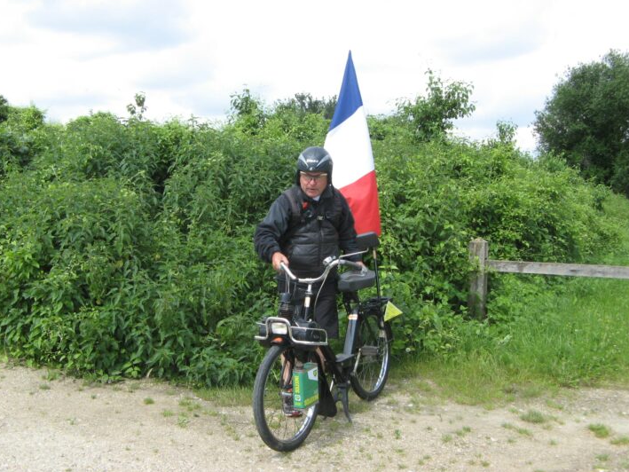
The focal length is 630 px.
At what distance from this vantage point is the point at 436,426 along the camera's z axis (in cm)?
486

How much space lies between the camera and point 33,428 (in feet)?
15.2

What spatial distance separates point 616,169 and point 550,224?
2485 cm

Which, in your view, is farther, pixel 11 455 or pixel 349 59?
pixel 349 59

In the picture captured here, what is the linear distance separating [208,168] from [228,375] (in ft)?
11.0

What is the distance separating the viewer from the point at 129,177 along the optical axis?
8.14m

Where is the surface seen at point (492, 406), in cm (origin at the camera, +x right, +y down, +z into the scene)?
(149, 143, 527)

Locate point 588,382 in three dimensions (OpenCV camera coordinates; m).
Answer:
(2.51, 1.34, 5.78)

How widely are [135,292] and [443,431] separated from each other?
3.06 m

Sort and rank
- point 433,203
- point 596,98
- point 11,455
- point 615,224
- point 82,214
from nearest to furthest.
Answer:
point 11,455, point 82,214, point 433,203, point 615,224, point 596,98

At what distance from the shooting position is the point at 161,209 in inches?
311

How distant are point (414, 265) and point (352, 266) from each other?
2.59 metres

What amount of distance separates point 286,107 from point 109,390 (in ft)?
36.3

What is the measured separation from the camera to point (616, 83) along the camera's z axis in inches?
1247

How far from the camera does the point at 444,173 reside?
9.14m

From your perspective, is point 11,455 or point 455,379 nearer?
point 11,455

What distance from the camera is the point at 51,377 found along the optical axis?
18.5 ft

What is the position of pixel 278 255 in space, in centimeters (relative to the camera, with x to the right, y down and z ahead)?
(-26, 13, 444)

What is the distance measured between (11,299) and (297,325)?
3.43m

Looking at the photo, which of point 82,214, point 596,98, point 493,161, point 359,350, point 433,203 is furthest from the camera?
point 596,98

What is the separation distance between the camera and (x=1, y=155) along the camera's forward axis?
9075mm

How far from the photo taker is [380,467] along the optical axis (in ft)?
13.5

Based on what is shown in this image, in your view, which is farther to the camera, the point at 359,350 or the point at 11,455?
the point at 359,350
